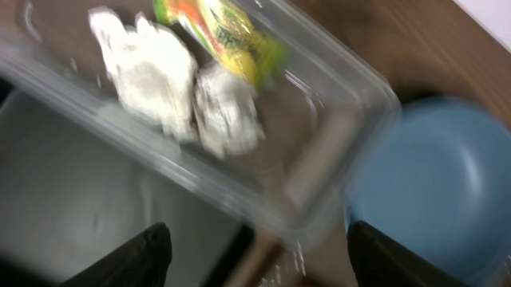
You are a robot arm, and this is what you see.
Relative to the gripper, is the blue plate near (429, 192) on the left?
No
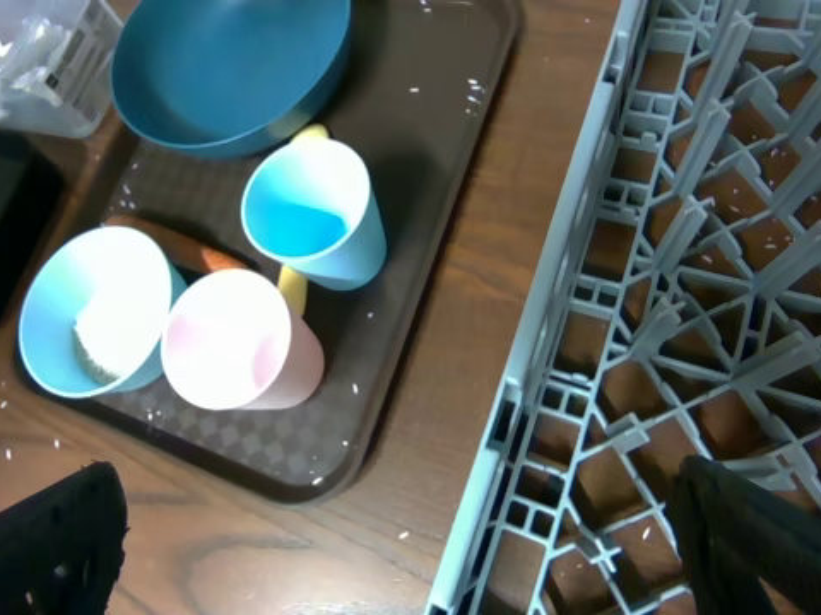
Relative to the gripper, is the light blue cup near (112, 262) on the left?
Yes
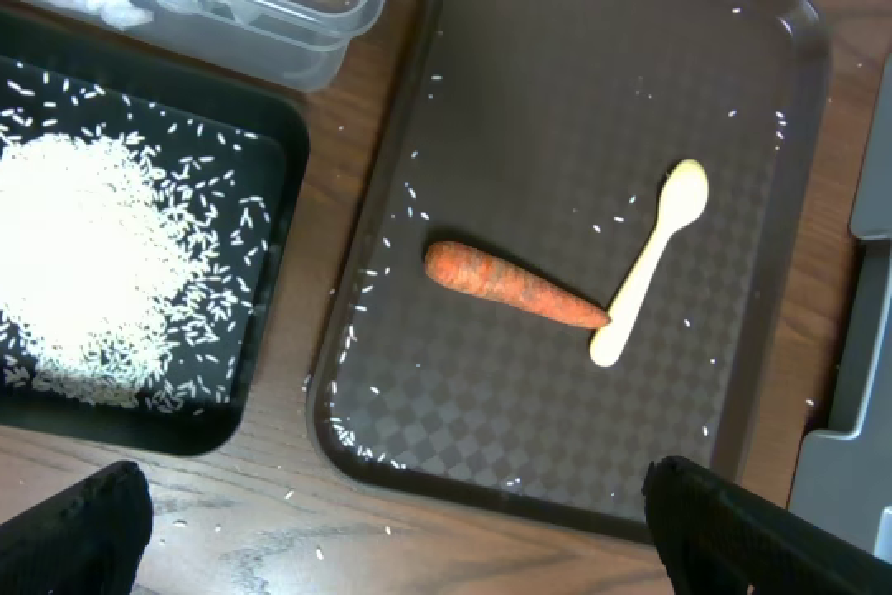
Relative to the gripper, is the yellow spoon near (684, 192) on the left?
No
